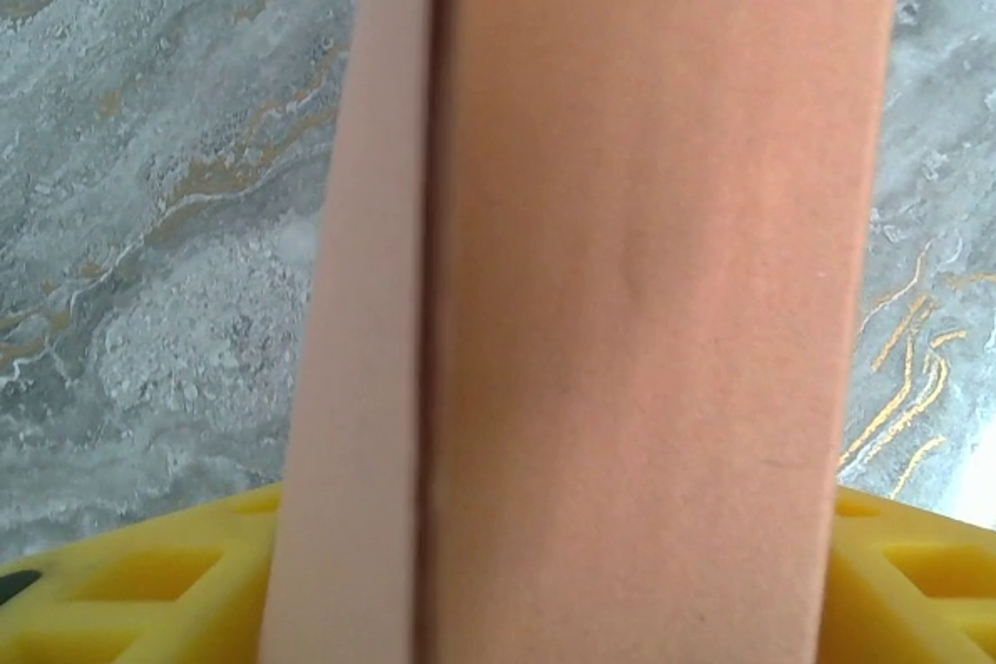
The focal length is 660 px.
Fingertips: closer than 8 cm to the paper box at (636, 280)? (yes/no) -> Yes
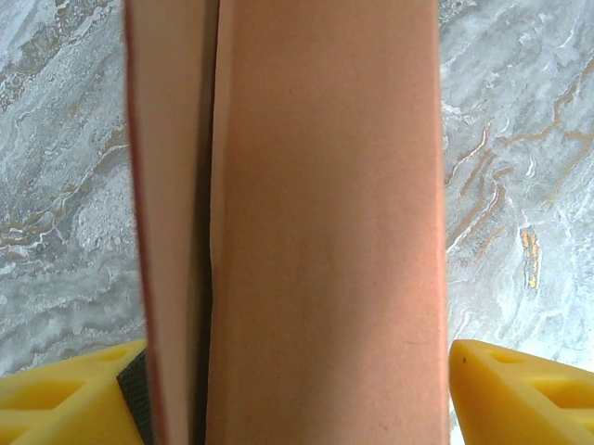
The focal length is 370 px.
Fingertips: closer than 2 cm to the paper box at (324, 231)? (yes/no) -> No
